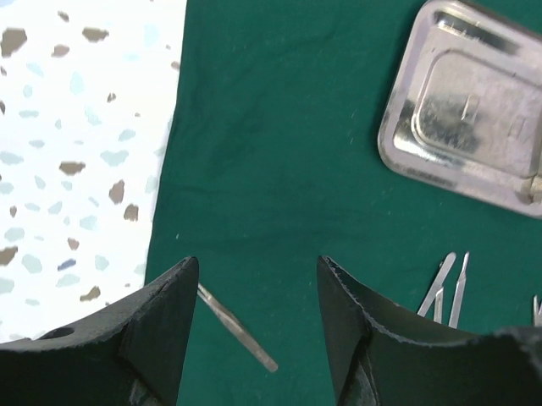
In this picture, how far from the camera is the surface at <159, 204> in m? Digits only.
0.29
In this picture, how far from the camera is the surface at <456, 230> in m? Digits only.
0.35
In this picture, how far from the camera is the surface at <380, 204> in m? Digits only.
0.33
